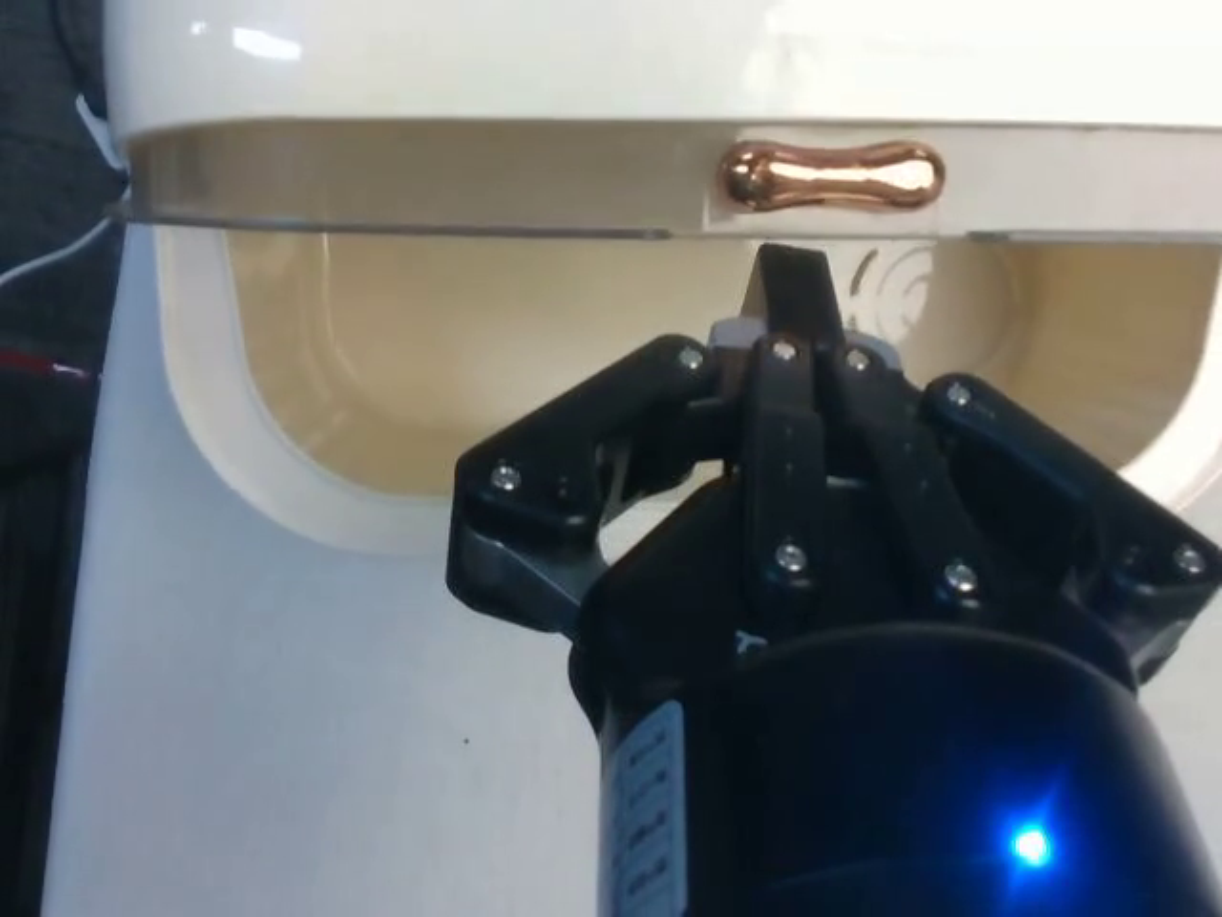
How wide do my fingers need to spread to hold the copper handle at (831, 174)? Answer in centimetres.
Approx. 1.1cm

How long does the copper handle at (831, 174) measure from end to end? Answer in centimetres.
Approx. 4.5cm

